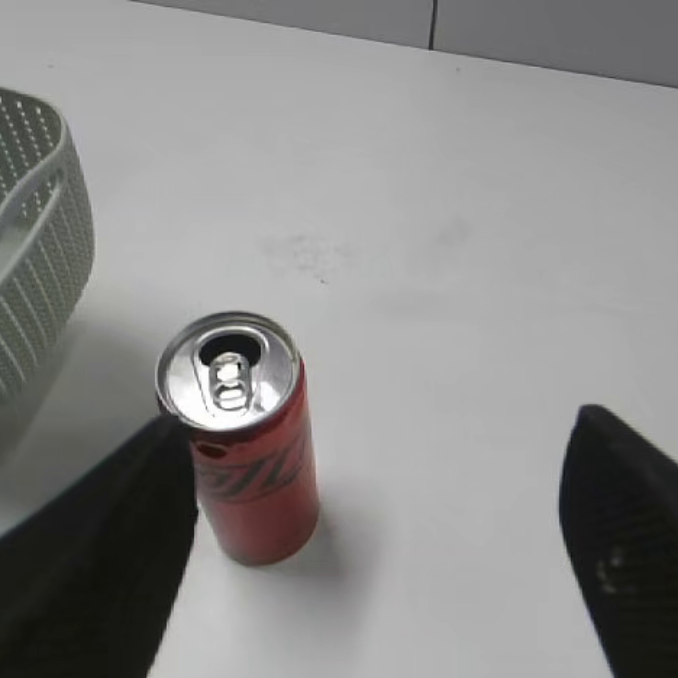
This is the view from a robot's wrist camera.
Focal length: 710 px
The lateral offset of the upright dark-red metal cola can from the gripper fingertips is 47 mm left.
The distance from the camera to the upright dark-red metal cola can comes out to 252 mm.
